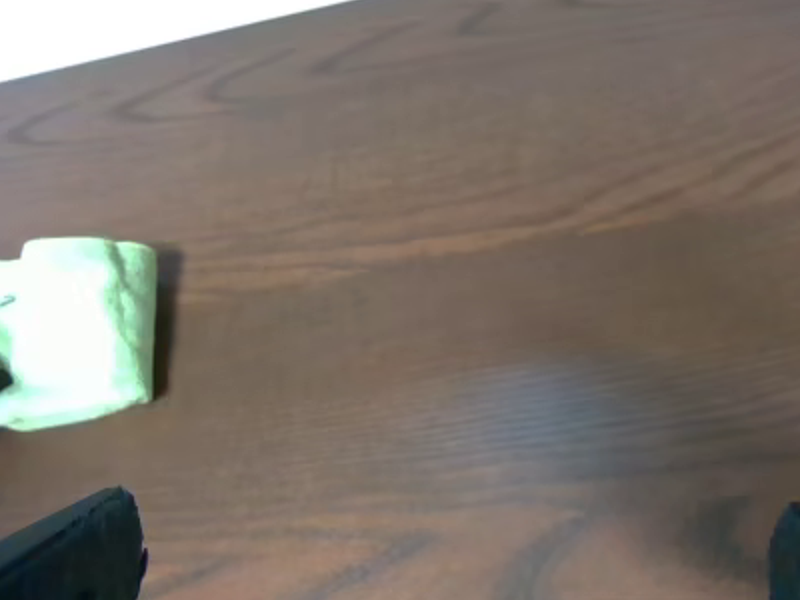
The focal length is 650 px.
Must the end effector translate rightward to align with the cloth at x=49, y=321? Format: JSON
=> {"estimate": false}
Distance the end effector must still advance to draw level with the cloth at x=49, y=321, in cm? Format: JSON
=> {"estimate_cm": 29.2}
